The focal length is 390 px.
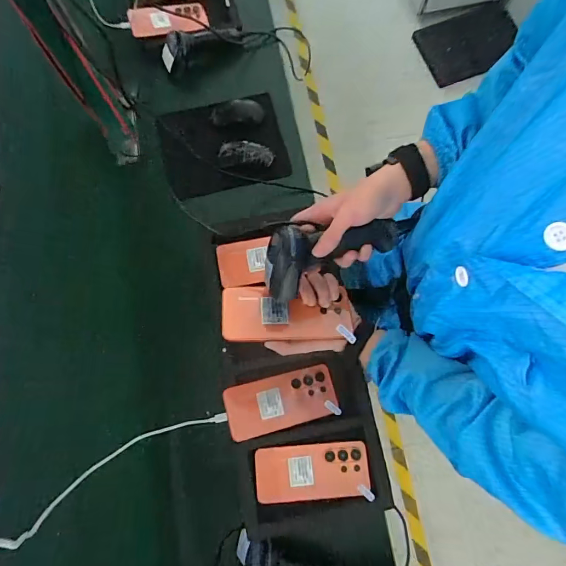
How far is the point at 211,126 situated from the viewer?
2.602ft

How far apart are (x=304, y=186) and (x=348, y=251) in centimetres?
36.4

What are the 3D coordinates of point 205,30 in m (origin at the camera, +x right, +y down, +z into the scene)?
(-0.163, -0.525, 0.813)

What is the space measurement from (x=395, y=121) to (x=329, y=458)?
1.340 m

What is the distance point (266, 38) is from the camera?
2.838ft

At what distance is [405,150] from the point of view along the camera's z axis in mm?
441

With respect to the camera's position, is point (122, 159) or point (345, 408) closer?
point (345, 408)

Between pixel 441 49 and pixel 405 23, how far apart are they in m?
0.253

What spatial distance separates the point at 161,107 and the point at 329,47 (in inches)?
49.55

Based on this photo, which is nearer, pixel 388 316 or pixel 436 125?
pixel 436 125

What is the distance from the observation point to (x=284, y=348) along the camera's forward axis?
50.3 cm

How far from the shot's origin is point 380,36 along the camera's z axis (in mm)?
1728

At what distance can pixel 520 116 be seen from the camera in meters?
0.319

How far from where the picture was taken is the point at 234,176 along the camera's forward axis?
2.597 ft

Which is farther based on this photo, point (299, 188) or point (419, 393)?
point (299, 188)

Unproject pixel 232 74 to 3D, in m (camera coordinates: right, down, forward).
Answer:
(-0.115, -0.472, 0.883)

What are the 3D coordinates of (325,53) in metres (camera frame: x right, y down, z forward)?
(0.195, -1.052, 1.804)

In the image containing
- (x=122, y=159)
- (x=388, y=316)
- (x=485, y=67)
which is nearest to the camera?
(x=388, y=316)

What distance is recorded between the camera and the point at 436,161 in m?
0.439

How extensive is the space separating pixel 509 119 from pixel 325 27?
1.741m

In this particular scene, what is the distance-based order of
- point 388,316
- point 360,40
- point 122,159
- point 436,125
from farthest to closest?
point 360,40, point 122,159, point 388,316, point 436,125

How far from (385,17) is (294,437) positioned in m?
1.788

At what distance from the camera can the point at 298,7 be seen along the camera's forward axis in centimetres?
170.3
